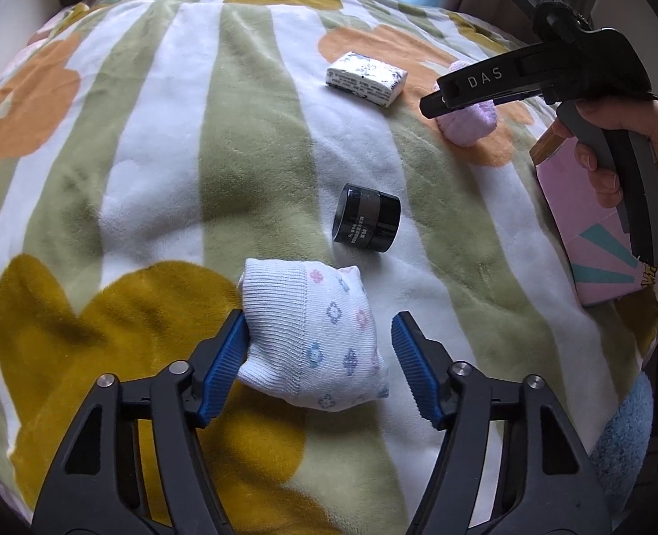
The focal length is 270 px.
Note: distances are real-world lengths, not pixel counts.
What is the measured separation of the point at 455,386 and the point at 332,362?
44mm

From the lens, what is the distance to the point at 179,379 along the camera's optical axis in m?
0.069

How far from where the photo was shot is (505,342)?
144mm

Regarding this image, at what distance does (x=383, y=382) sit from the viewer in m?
0.104

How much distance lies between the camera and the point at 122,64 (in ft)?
0.511

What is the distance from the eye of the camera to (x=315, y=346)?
97 millimetres

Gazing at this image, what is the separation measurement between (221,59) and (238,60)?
0.059 feet

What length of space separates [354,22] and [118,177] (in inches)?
14.46

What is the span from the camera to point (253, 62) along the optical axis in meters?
0.190

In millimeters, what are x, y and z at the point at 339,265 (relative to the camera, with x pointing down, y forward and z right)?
(-1, 152, 6)

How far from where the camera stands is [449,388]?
0.242 ft

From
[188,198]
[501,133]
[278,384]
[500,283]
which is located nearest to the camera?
[278,384]

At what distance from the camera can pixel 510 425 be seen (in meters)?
0.063

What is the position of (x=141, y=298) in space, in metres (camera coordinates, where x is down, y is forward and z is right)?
(0.019, 0.123, -0.104)

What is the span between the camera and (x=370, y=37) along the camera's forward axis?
25.3 cm

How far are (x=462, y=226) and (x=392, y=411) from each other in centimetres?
13.6

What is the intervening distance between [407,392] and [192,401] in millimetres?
103

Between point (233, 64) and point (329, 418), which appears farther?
point (233, 64)

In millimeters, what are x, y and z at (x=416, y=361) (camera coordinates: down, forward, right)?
(34, 90, 31)

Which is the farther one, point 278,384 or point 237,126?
point 237,126

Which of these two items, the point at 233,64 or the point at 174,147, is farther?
the point at 233,64

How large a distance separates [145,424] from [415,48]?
1.543ft

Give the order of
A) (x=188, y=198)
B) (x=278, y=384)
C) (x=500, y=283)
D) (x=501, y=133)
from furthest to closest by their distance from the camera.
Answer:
1. (x=501, y=133)
2. (x=500, y=283)
3. (x=188, y=198)
4. (x=278, y=384)
